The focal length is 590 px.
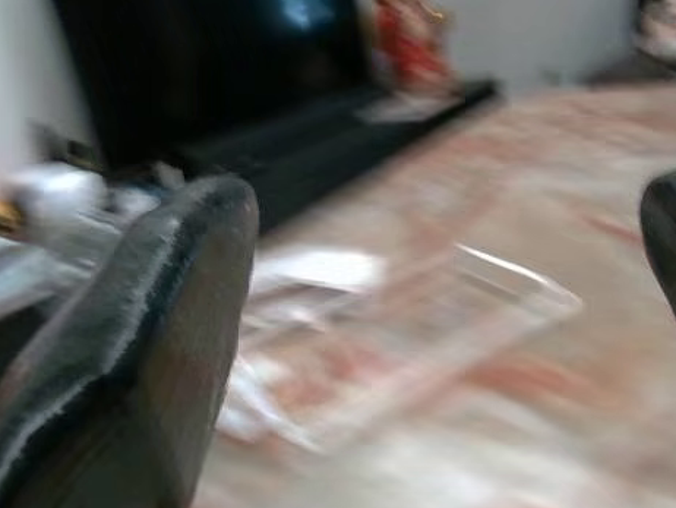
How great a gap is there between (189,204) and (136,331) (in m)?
0.02

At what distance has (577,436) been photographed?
0.25 meters

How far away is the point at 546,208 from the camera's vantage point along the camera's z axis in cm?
48.6

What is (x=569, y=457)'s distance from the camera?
24.5 centimetres

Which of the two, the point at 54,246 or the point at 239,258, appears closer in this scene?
the point at 239,258

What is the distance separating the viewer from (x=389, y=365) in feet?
1.07

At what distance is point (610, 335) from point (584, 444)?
0.275 ft

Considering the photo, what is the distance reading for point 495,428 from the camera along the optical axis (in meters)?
0.27

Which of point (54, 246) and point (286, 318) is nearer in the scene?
point (54, 246)

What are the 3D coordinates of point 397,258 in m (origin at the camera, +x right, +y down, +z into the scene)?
(0.045, 0.003, 0.449)

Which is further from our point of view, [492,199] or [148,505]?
[492,199]

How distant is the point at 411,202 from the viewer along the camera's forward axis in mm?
560

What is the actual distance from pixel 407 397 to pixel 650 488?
0.11m

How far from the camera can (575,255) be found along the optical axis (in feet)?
1.31

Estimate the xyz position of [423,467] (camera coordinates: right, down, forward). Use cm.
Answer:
(3.7, 9.1, 25.6)

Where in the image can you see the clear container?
(401, 324)

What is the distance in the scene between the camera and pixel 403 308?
0.38 meters

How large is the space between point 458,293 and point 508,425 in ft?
0.41
